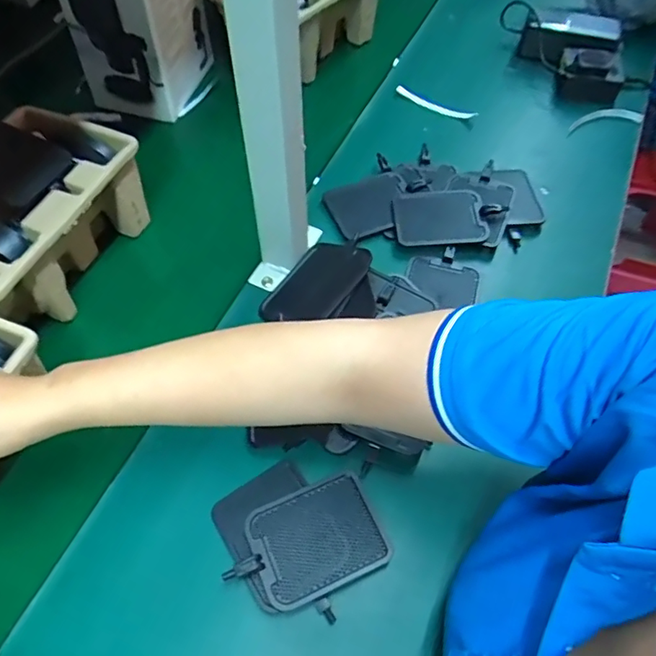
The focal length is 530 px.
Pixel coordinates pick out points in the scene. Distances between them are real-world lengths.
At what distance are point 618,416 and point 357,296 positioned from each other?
0.998 feet

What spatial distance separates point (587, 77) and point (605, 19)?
13.1 centimetres

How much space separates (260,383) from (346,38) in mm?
676

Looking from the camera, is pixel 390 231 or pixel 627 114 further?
pixel 627 114

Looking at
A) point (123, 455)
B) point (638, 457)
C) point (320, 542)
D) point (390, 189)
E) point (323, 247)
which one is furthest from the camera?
point (390, 189)

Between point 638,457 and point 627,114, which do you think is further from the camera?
point 627,114

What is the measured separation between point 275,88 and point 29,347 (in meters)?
0.275

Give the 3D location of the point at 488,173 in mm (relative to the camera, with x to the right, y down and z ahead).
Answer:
(191, -184, 630)

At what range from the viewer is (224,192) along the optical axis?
0.803m

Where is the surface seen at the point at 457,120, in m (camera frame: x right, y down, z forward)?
(0.171, -0.275, 0.702)

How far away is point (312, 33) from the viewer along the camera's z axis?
70.6 centimetres

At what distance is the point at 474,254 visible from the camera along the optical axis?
575 millimetres

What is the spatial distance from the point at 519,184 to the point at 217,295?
18.84 inches

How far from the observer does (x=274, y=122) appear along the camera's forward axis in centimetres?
41.8

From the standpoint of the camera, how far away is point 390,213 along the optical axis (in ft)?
1.990

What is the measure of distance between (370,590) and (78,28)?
69.1cm

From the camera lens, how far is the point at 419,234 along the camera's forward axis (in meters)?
0.580

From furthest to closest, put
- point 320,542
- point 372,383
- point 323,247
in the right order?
point 323,247
point 320,542
point 372,383

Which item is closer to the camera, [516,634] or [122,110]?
[516,634]

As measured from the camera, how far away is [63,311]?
0.526m

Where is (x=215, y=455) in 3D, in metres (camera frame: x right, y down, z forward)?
(-0.099, 0.113, 0.469)

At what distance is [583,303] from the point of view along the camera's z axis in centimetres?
28.5

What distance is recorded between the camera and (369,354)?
328 millimetres
